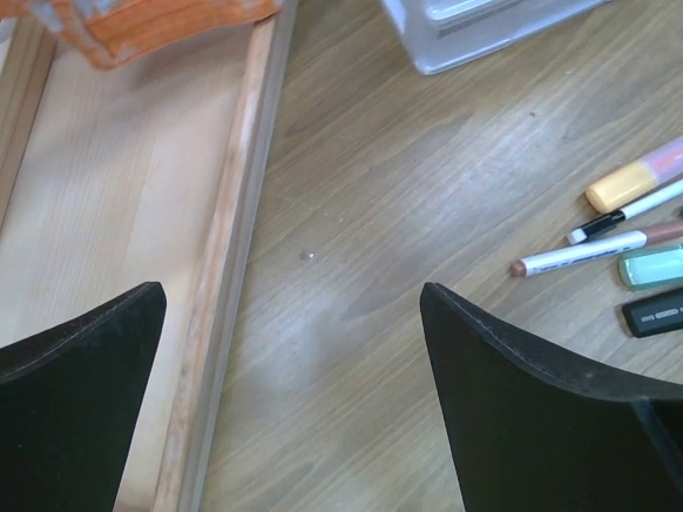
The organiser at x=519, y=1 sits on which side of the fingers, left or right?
Right.
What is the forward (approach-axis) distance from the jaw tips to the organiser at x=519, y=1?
25.3 centimetres.
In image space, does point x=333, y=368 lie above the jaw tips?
No.
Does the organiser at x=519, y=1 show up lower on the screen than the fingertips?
No.
